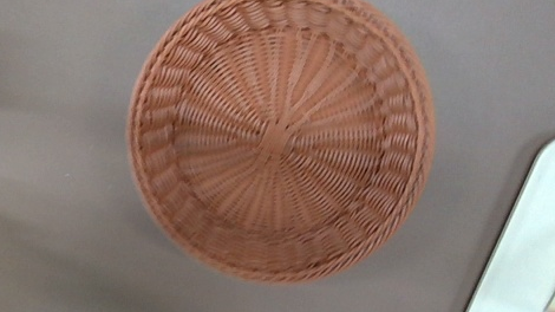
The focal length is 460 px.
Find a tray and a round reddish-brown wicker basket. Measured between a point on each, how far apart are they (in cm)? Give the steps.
Tray: at (530, 267), depth ~ 50.0 cm
Round reddish-brown wicker basket: at (281, 128), depth ~ 47.3 cm
Gap across the image ~ 31.4 cm
Depth gap = 50.0 - 47.3 = 2.7 cm
Straight-line distance = sqrt(gap across the image**2 + depth gap**2) = sqrt(31.4**2 + 2.7**2) = 31.5 cm
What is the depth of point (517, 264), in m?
0.50
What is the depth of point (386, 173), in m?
0.46
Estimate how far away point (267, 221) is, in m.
0.51
